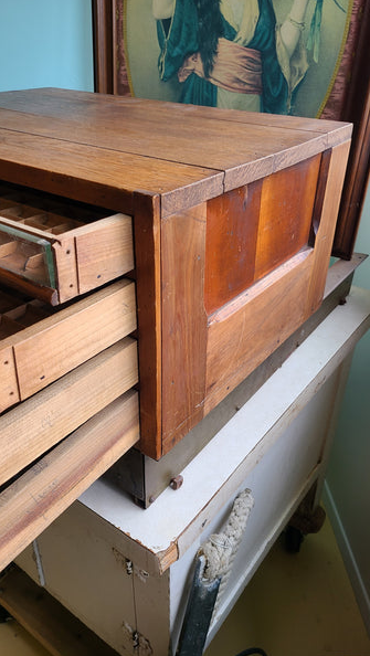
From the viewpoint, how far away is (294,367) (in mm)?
1002

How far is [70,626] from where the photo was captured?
3.97 feet

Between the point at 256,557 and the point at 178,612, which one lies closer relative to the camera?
the point at 178,612

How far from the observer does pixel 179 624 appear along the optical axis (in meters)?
0.89

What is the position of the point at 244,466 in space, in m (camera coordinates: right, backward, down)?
(0.09, -0.81, 0.22)

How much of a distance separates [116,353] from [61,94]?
28.2 inches

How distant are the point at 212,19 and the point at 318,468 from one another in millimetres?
1163

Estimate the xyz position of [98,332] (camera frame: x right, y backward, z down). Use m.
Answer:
(-0.09, -0.52, 0.00)

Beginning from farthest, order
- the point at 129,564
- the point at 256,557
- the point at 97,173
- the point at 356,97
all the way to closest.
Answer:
the point at 256,557 → the point at 356,97 → the point at 129,564 → the point at 97,173

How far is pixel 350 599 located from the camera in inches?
57.9

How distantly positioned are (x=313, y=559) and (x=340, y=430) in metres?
0.41

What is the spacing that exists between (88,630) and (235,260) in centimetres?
101

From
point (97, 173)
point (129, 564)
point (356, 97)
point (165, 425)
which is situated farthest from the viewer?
point (356, 97)

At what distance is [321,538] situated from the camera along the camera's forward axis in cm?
165

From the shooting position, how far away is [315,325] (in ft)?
3.56

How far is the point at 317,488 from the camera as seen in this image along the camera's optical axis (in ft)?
4.87

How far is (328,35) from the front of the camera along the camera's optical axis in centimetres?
100

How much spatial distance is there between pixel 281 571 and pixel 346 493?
316mm

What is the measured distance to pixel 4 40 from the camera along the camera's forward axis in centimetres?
134

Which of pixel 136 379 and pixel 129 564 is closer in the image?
pixel 136 379

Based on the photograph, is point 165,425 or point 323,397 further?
point 323,397

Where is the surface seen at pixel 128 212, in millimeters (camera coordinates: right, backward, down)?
(-54, -494, -112)

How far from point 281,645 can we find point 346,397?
710mm
